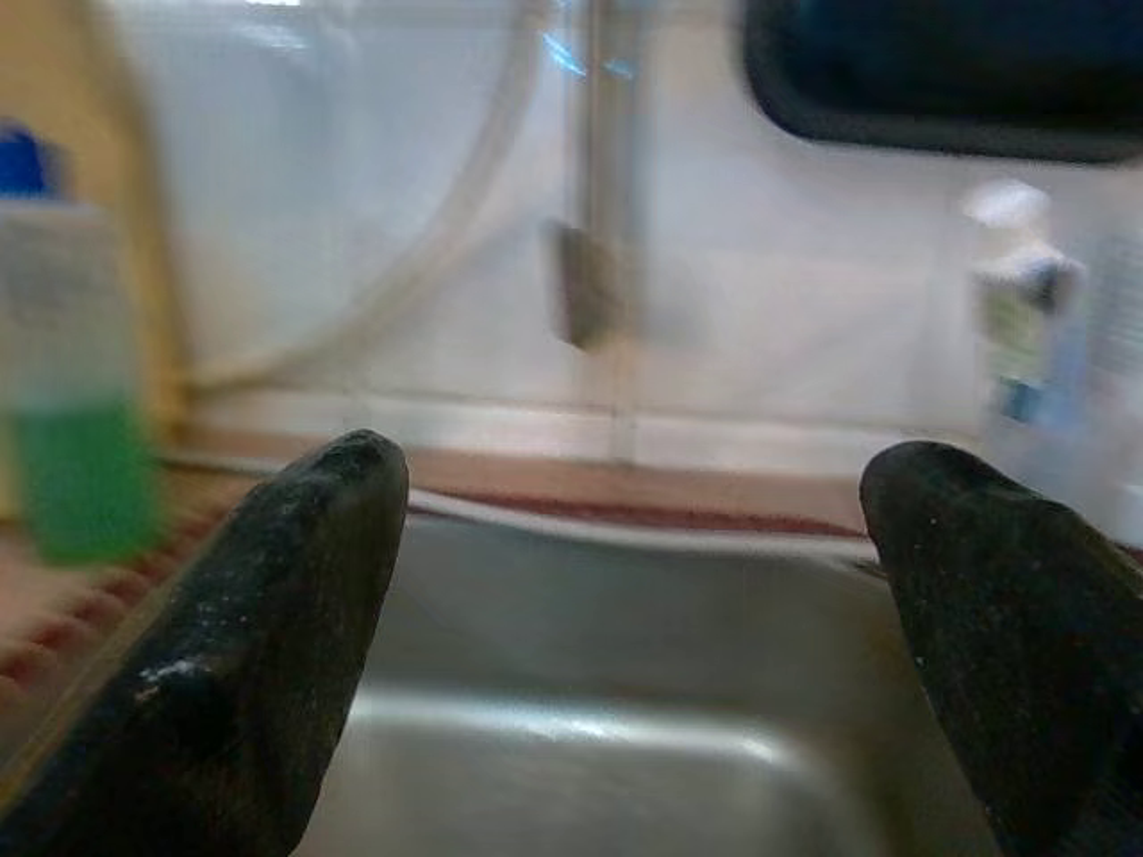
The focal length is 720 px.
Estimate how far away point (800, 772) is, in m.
0.411
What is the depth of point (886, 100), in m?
0.379
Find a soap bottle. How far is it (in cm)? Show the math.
Pixel: (81, 465)
Edge pixels: (27, 133), (99, 561)
Apparent span = √((99 − 27)² + (561 − 133)²) = 434 px
True span ≈ 19.5 cm
Depth = focal length × true span ÷ apparent span = 720 × 19.5 ÷ 434 = 32.4 cm
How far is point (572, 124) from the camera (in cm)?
42.8
